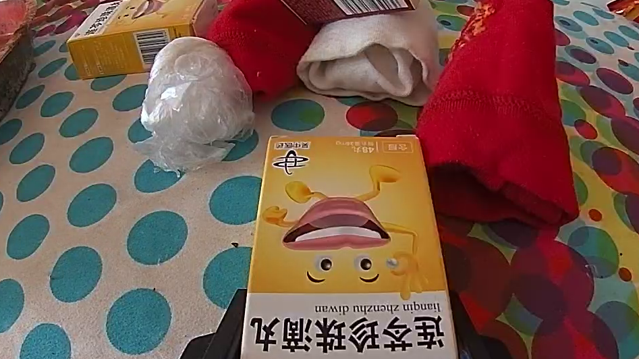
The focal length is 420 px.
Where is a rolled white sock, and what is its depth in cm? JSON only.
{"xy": [368, 64], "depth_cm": 17.3}
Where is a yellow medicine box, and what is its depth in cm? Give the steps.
Pixel: (348, 266)
Endpoints: (248, 280), (445, 276)
Size in the image = √((445 − 248)² + (280 − 276)²) = 197 px
True size ≈ 5.0 cm
Depth = focal length × true size / size in the image = 420 × 5.0 / 197 = 10.7 cm
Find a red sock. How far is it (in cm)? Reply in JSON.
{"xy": [496, 104], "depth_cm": 12.8}
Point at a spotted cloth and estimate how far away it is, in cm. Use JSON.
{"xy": [44, 280], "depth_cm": 12.9}
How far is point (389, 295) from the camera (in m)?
0.098
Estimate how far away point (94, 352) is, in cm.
11.3
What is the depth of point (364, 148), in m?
0.131
